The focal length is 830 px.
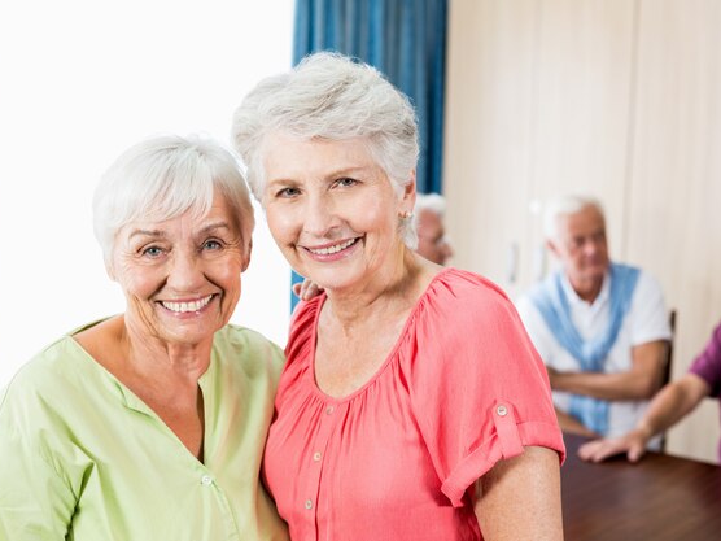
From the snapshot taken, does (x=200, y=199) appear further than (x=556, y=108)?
No

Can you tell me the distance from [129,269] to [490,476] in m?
0.63

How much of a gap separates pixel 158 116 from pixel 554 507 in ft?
8.04

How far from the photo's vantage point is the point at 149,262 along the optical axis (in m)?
1.30

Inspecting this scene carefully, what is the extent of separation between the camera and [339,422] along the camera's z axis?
4.31ft

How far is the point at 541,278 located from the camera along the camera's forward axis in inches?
162

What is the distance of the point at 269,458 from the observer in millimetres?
1417

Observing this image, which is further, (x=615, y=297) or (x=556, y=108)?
(x=556, y=108)

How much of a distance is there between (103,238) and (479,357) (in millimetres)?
613

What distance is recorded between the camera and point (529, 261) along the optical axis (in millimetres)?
4176

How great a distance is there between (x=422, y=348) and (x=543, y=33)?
3.19m

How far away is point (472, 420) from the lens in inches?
45.8

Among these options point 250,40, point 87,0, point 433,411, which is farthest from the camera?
point 250,40

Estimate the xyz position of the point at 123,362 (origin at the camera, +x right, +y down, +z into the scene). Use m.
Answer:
(-0.39, 0.15, 1.35)

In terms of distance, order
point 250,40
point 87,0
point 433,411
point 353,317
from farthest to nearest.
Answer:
point 250,40 > point 87,0 > point 353,317 > point 433,411

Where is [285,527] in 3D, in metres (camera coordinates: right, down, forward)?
(-0.13, 0.44, 1.42)

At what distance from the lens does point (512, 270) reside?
4211mm

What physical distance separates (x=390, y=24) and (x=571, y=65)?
91cm

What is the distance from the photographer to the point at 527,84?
4145 mm

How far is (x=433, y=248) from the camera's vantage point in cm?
330

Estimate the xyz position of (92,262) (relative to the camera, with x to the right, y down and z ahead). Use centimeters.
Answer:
(-96, -3, 297)

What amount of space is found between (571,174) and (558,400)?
145cm

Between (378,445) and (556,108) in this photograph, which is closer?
(378,445)
